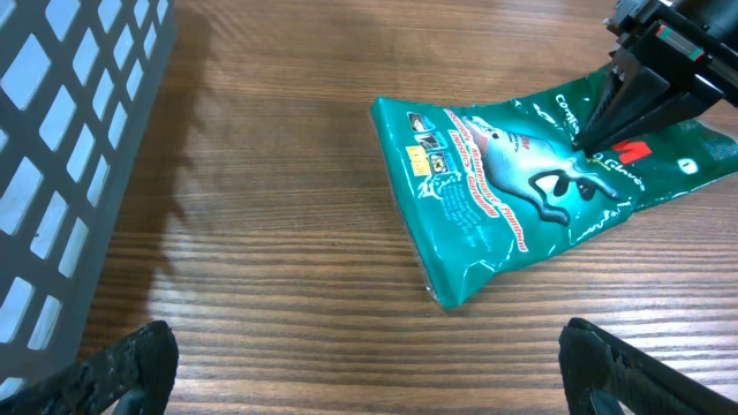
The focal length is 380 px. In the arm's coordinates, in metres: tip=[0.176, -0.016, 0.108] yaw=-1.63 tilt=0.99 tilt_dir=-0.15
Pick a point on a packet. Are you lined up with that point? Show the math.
Packet: pixel (505, 197)
Where the gripper would land if lowered vertically: (339, 384)
Error right in the image ≈ 0.109 m
Error up in the image ≈ 0.119 m
Image right, in the arm's axes = (cos(yaw), sin(yaw)) = (cos(-1.63), sin(-1.63)) = (-0.059, -0.998)
Image up, in the arm's axes = (-sin(yaw), cos(yaw)) = (0.998, -0.059)
Move = error right · image right + error up · image up = 0.109 · (-0.059, -0.998) + 0.119 · (0.998, -0.059) = (0.112, -0.116) m
Goal = tip + move = (0.176, -0.016) + (0.112, -0.116) = (0.288, -0.132) m
Length of the move = √(0.112² + (-0.116)²) = 0.161 m
Lined up (within 0.02 m)? 0.161 ≥ 0.02, so no
